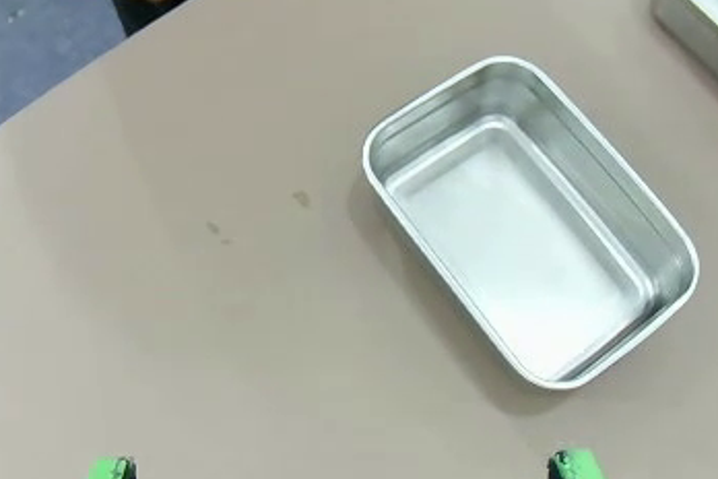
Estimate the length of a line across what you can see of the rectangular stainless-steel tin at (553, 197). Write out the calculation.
True span ≈ 12.4 cm
Edge pixels: (449, 281), (613, 150)
Span in the image = √((613 − 449)² + (281 − 150)²) = 210 px
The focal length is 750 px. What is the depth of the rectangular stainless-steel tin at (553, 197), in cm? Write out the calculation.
Depth = focal length × true span / span in the image = 750 × 12.4 / 210 = 44.3 cm
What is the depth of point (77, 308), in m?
0.45
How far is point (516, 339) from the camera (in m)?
0.42
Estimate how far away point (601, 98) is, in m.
0.48
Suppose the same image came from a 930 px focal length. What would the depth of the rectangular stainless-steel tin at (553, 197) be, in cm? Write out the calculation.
Depth = focal length × true span / span in the image = 930 × 12.4 / 210 = 54.9 cm
